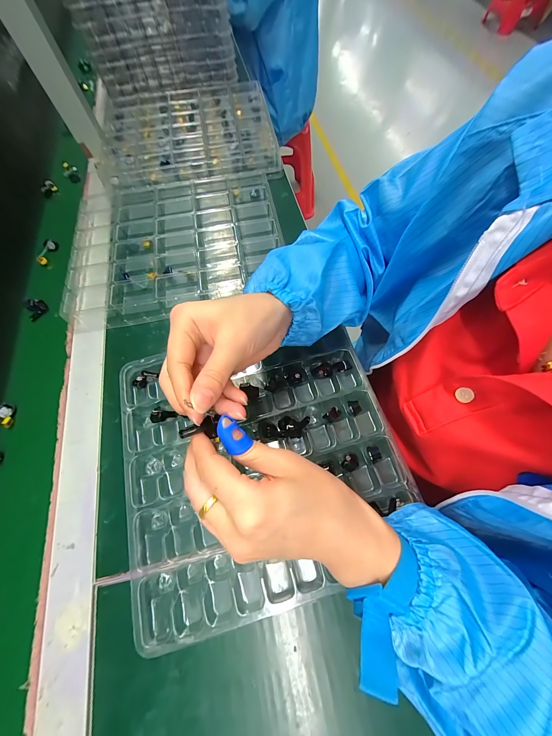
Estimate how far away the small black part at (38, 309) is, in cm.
37.6
